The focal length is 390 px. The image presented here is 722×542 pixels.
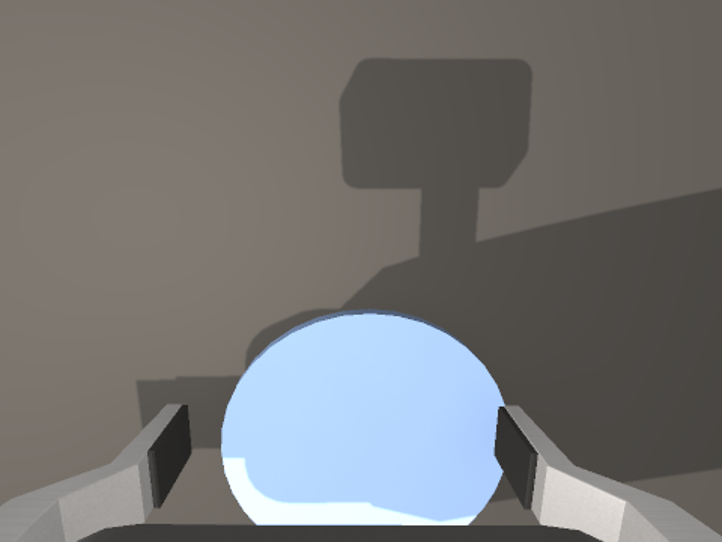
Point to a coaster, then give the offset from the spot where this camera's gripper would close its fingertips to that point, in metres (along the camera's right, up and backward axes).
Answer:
(363, 425), offset (0.006, 0.002, 0.001)

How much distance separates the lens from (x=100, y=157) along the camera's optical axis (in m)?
0.096

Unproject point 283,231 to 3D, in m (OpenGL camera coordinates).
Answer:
(-0.021, 0.011, -0.103)

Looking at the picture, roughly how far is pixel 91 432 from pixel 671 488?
0.183 m

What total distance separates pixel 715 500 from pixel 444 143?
0.147 metres

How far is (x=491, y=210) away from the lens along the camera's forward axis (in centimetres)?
10.5

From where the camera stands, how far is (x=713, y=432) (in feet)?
0.414

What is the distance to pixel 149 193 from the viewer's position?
99mm

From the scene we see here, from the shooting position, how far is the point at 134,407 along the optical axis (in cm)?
11.2

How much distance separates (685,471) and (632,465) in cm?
1.8

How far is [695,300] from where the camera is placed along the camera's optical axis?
115 mm

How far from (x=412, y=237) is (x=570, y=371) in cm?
6.3

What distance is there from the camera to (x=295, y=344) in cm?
10.6

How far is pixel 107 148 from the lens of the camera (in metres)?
0.095

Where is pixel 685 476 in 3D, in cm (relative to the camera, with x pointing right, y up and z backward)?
(10.4, -6.6, -12.9)
